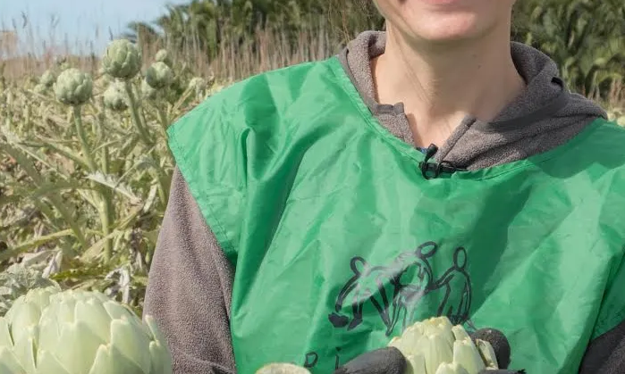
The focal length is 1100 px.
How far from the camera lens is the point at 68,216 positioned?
5.31ft

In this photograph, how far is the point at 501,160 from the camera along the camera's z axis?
1149mm

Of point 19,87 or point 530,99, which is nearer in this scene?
point 530,99

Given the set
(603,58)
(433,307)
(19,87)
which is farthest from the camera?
(603,58)

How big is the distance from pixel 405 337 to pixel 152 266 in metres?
0.59

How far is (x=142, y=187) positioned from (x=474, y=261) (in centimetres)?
85

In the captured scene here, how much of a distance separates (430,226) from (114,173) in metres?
0.89

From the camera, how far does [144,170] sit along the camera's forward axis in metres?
1.66

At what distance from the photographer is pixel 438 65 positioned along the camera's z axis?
1.17m

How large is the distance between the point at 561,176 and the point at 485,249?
0.39ft

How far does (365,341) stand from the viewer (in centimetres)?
106

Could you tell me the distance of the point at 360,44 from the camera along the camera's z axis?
1.30m

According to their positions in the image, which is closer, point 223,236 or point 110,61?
point 223,236

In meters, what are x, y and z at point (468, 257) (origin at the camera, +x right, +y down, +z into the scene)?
(0.15, 0.07, 1.09)

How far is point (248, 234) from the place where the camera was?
1.11 metres

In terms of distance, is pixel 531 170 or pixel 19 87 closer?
pixel 531 170

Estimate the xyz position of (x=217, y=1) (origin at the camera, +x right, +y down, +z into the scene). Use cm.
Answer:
(-81, -158, 932)

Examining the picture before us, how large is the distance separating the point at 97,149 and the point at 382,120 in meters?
0.77

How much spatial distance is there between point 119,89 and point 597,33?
763 centimetres

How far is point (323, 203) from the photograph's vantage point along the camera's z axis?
1.12 metres

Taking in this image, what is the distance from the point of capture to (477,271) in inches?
43.0

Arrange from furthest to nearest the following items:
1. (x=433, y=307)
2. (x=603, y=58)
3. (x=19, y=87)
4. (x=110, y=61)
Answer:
(x=603, y=58) → (x=19, y=87) → (x=110, y=61) → (x=433, y=307)

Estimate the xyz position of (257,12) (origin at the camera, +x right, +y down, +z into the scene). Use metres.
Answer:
(-0.47, -1.49, 9.36)
